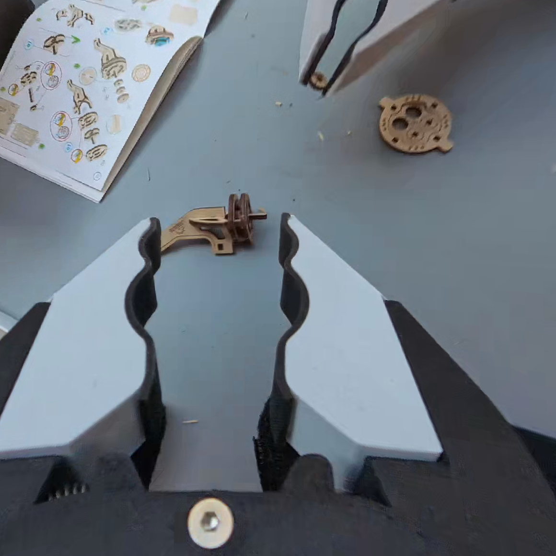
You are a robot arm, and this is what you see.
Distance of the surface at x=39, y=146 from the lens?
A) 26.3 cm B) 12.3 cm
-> A
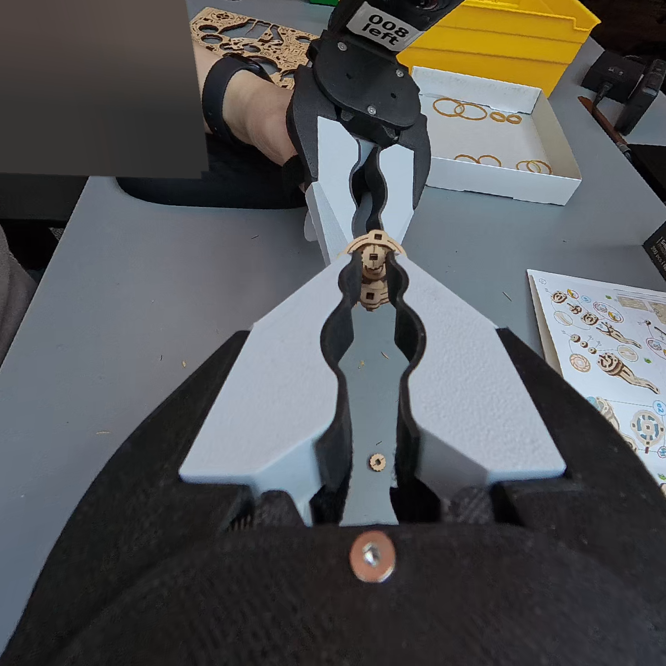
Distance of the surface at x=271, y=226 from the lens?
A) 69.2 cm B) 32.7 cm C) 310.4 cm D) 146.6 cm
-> B
